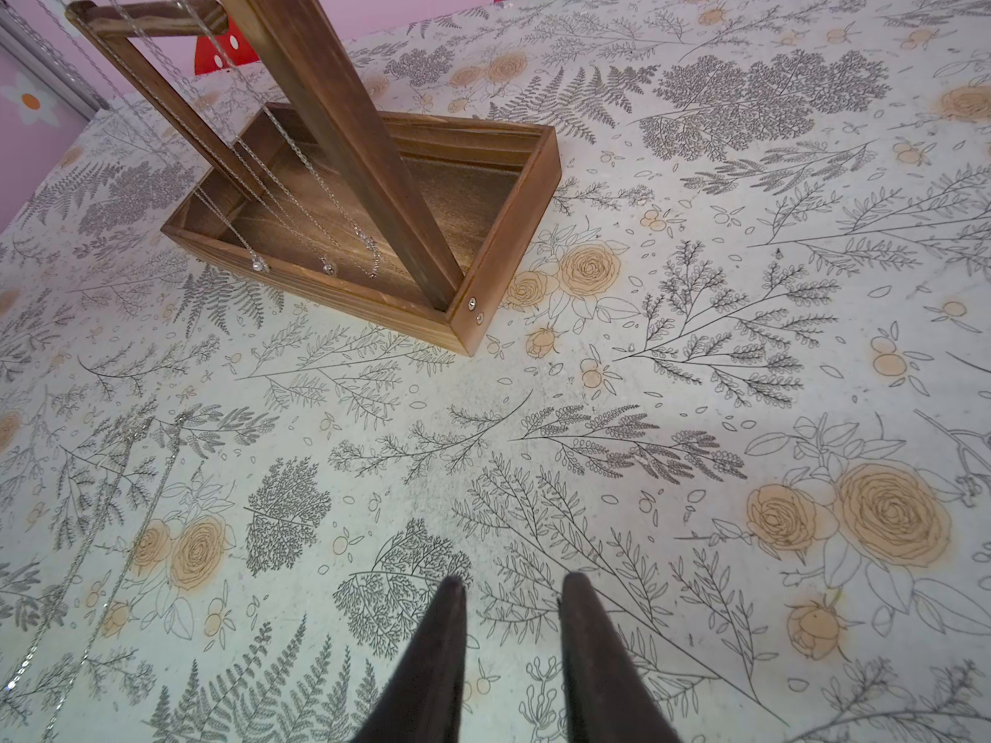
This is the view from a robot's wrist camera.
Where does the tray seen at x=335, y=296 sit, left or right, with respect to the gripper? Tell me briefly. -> left
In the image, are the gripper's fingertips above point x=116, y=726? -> Yes.
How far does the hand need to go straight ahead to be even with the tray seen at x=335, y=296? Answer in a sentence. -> I'd say 8.2 inches.
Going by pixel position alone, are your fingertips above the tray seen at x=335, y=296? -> No.
